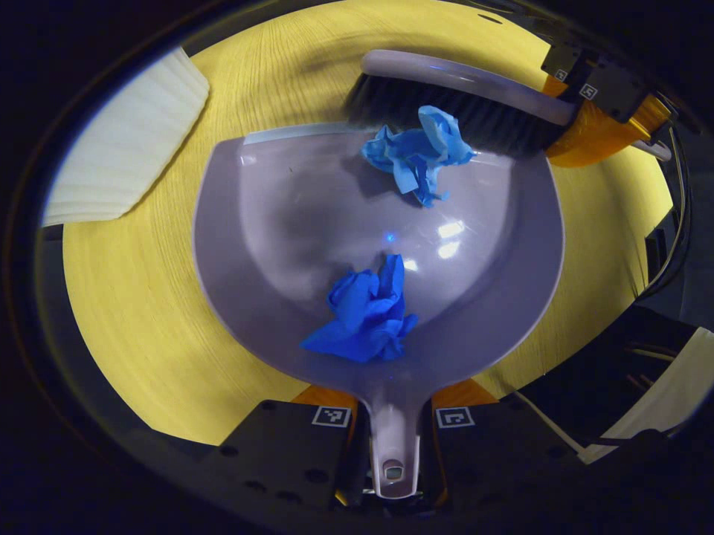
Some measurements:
Quick check: how far is the dustpan at pixel x=275, y=223 from the spot at x=458, y=394? -> From the dustpan at pixel x=275, y=223 to the spot at x=458, y=394 it is 14.8 centimeters.
What is the depth value of the dustpan at pixel x=275, y=223? -> Relative to the camera, the dustpan at pixel x=275, y=223 sits at a depth of 14.2 centimeters.
Check whether the distance from the camera to the spot at x=289, y=215 exceeds 30 centimeters. Yes or no? -> No
Is the spot at x=458, y=394 at a shallower depth than the spot at x=267, y=272? Yes or no? -> Yes
How far away from the viewer does the spot at x=273, y=238 sit? -> In this image, the depth of the spot at x=273, y=238 is roughly 14.4 centimeters.
Quick sanity check: the spot at x=338, y=417 more than 5.4 centimeters out from the camera? Yes or no? -> Yes
dist the spot at x=289, y=215 to the spot at x=338, y=417? -> As the crow flies, the spot at x=289, y=215 to the spot at x=338, y=417 is 12.6 centimeters.
